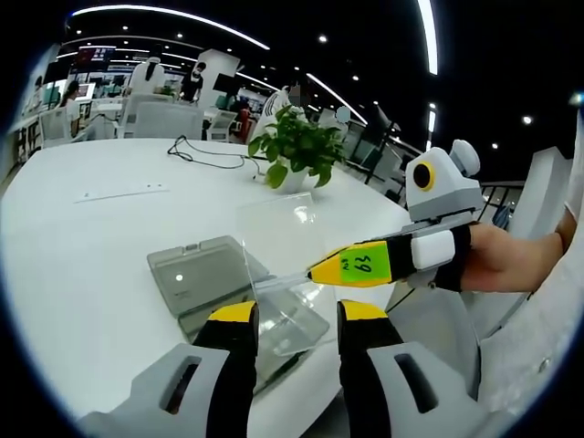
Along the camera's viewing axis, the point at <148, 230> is 0.292 m out.
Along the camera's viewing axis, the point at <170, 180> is 0.476 m out.
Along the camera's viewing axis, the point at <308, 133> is 0.612 m out.
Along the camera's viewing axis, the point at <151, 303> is 0.189 m out.
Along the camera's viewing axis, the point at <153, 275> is 0.199 m out.
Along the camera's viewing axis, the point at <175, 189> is 0.451 m out.
